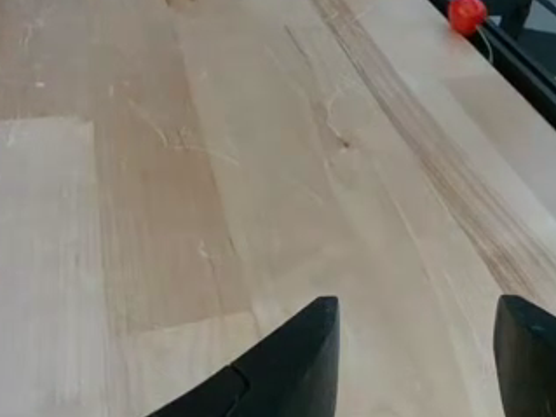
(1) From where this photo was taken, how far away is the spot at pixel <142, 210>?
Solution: around 234 mm
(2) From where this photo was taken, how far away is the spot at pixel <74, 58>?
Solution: around 318 mm
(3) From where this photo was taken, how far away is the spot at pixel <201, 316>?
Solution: around 197 mm
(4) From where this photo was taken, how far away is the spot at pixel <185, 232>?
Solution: around 226 mm
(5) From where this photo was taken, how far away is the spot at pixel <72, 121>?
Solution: around 277 mm
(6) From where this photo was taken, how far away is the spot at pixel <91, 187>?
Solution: around 244 mm
